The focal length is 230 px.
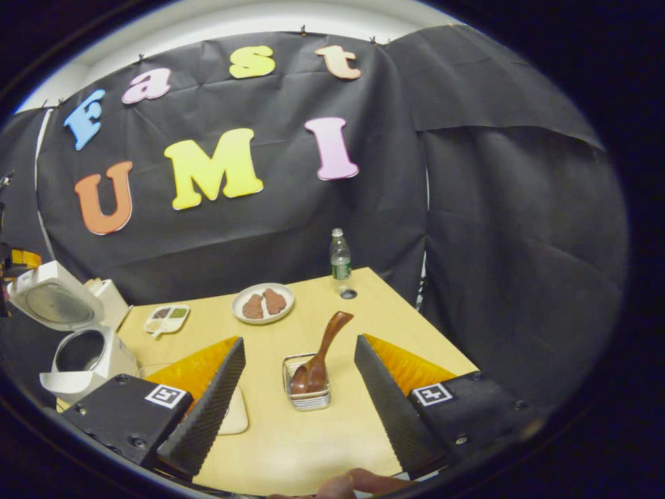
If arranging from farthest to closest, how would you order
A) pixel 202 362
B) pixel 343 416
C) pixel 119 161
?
pixel 119 161 > pixel 343 416 > pixel 202 362

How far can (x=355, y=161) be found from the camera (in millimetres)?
873

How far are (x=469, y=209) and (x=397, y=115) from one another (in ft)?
1.914

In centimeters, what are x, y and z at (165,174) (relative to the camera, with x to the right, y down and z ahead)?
(-62.5, -34.1, 63.3)

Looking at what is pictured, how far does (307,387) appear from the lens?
30.8cm

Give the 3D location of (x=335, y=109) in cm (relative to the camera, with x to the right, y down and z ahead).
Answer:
(4.4, -68.6, 78.9)

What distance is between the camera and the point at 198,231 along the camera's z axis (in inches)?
28.99

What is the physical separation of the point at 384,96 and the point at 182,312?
53.39 inches

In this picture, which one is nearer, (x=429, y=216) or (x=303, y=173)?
(x=303, y=173)

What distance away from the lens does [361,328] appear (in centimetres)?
53.2

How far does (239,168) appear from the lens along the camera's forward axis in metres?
0.751

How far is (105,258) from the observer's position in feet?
1.838

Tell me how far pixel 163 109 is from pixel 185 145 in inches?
10.00

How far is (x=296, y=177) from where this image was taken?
2.682ft

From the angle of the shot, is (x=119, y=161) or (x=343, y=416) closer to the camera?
(x=343, y=416)

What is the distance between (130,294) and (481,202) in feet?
4.911

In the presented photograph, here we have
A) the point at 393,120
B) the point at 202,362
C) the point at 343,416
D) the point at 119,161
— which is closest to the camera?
the point at 202,362

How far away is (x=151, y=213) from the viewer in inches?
25.23

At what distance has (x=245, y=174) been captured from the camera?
0.764 m

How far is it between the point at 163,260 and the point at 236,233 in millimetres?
333

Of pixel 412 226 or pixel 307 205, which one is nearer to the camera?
pixel 307 205

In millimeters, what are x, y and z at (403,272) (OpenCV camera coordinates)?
(362, 125, 1084)

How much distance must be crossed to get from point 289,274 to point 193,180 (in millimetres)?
587
